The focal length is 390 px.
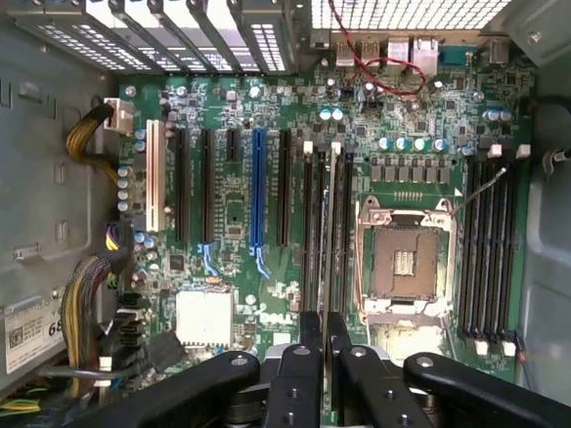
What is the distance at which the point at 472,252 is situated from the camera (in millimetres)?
293

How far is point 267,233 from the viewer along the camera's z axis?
1.012ft

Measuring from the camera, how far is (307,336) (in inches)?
4.97

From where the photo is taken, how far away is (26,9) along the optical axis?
198 mm

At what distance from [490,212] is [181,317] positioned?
256 millimetres

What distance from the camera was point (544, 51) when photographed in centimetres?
22.1

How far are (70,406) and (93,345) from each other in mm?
84

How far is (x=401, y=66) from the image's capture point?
0.269 metres

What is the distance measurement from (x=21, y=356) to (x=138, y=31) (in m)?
0.204

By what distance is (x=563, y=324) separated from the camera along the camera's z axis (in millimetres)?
244

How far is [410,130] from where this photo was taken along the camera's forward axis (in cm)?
29.3

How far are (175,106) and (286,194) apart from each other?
114 mm

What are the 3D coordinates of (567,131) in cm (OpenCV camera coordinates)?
(18.5, -5.4, 24.7)

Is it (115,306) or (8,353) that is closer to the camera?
(8,353)

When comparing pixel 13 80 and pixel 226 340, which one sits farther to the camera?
pixel 226 340

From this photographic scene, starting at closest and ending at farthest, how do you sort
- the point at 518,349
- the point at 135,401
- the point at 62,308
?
the point at 135,401 → the point at 62,308 → the point at 518,349

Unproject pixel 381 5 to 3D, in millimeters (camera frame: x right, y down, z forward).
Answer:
(56, -121, 220)

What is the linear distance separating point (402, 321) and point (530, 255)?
0.358ft

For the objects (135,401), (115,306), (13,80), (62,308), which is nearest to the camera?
(135,401)

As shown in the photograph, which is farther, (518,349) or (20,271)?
(518,349)

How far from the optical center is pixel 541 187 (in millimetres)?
279

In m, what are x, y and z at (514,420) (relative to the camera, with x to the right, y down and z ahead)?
(0.048, 0.044, 0.079)

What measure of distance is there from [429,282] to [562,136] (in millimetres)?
137
